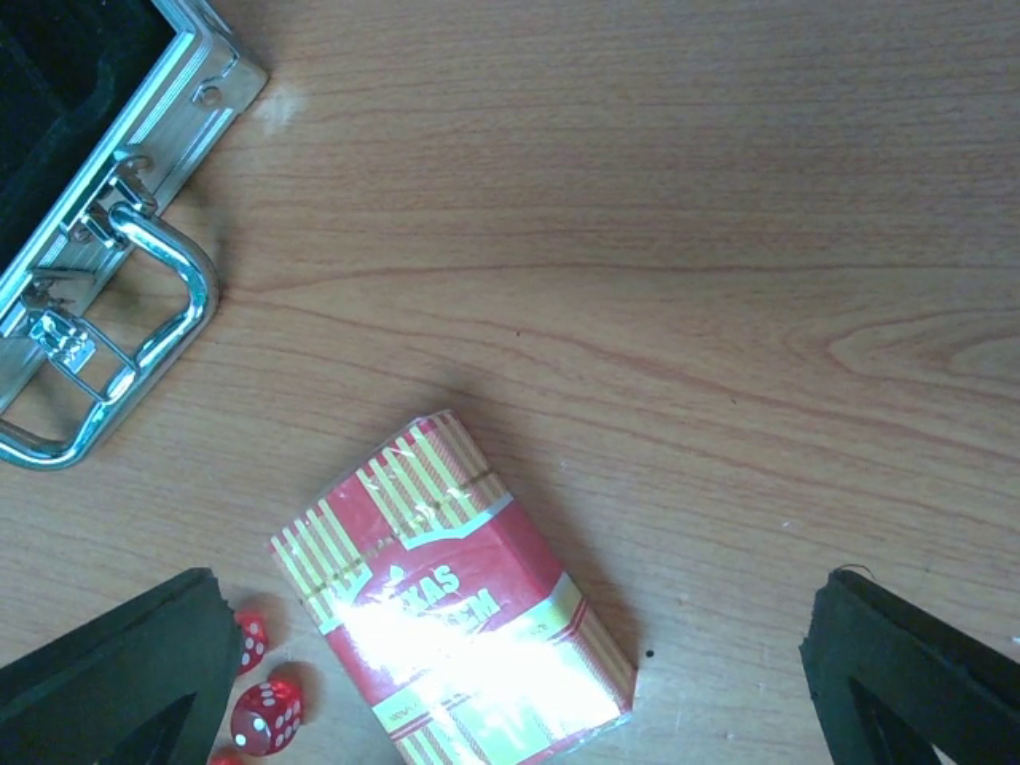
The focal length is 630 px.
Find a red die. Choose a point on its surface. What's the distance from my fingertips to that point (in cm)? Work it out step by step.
Where the fingertips would meet: at (517, 602), depth ≈ 9.5 cm
Red die: at (260, 638), depth ≈ 20.2 cm
Forward = object depth - fingertip depth = 20.2 - 9.5 = 10.7 cm
Right of the fingertips ≈ -8.2 cm
Down from the fingertips ≈ 5.0 cm
Total distance = √(forward² + right² + down²) = √(10.7² + (-8.2)² + 5.0²) = 14.4 cm
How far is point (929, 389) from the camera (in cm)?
14.6
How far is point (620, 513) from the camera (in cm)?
16.9
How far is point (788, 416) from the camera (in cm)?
15.6
